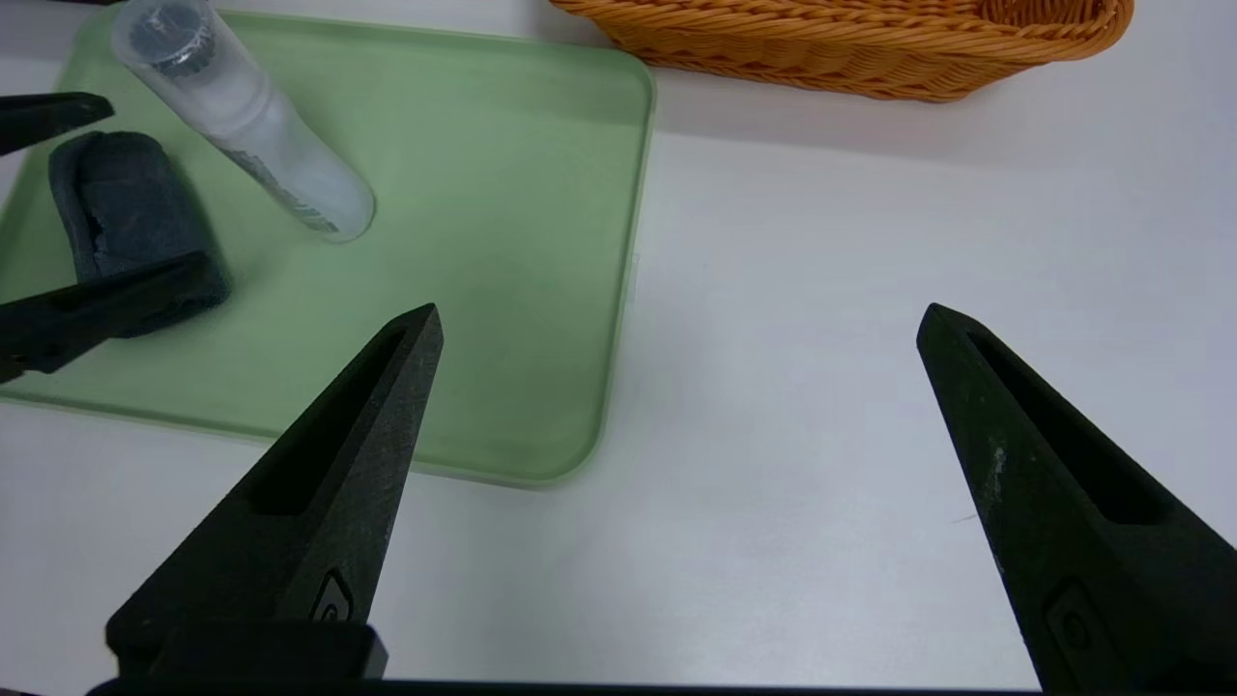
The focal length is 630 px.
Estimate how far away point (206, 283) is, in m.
0.343
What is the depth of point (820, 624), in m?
0.311
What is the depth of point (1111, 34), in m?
0.289
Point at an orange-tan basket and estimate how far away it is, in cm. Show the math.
Position in the image: (849, 48)
Edge pixels: (626, 51), (1102, 51)
Size in pixels = 1102 - 626 = 476 px
True size ≈ 24.7 cm
Distance from the camera = focal length * true size / size in pixels = 630 * 24.7 / 476 = 32.7 cm
